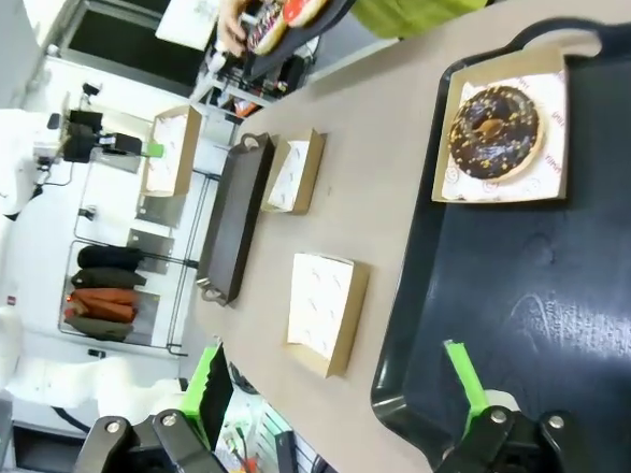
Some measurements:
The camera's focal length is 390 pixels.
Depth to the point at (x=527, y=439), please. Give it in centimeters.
Approximately 9.7 cm.
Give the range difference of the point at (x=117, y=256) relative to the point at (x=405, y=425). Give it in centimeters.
Around 319.6 cm deeper.
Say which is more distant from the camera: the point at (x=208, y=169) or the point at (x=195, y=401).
The point at (x=208, y=169) is further away.
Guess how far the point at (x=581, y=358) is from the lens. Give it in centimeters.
I'd say 23.1 cm.
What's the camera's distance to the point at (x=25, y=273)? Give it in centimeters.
I'd say 302.5 cm.
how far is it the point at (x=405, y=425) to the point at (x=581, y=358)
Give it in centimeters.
About 17.8 cm, straight-line.
